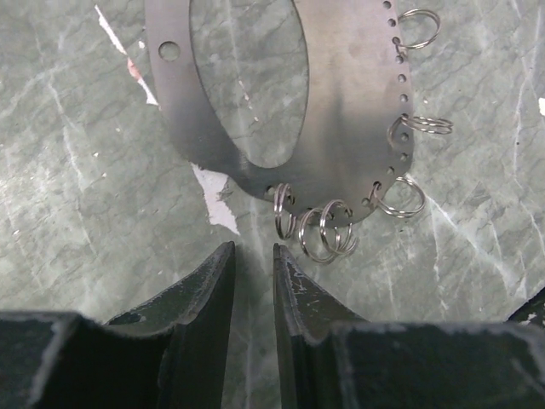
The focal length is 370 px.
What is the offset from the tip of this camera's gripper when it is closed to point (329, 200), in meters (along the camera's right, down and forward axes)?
(0.033, -0.020, 0.015)

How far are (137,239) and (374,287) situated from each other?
0.10 m

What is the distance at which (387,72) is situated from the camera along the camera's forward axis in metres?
0.18

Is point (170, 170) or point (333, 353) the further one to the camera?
point (170, 170)

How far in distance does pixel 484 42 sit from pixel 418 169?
81mm

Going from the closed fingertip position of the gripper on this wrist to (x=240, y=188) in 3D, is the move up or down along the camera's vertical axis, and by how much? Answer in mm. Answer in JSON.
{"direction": "up", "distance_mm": 25}

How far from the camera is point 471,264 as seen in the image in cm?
17.3

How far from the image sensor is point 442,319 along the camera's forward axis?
6.57 inches

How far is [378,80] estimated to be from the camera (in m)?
0.18

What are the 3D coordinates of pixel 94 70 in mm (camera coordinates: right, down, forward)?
(-75, -56, 153)

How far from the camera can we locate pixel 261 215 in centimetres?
15.8

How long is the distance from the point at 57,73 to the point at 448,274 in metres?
0.19

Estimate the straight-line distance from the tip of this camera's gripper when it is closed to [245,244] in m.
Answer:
0.007

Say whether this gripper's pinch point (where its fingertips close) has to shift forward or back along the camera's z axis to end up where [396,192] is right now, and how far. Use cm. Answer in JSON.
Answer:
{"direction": "forward", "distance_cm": 2.2}

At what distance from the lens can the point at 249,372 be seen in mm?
149

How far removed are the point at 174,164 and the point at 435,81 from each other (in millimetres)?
133

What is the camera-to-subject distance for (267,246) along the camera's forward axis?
0.514 ft

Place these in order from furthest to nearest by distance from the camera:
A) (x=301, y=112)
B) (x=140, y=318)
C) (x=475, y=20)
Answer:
(x=475, y=20)
(x=301, y=112)
(x=140, y=318)

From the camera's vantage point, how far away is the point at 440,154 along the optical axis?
177mm

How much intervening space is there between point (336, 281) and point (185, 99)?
0.337ft

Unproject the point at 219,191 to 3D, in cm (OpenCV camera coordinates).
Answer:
(-2.3, -0.6, 15.6)

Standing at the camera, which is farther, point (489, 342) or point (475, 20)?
point (475, 20)

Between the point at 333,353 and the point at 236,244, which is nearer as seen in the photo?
the point at 333,353

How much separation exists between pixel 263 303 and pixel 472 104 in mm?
142

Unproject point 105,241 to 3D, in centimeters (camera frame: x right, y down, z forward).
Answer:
(-6.7, 1.5, 14.5)

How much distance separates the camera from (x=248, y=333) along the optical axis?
15.1 cm

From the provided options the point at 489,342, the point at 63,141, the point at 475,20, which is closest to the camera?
the point at 489,342
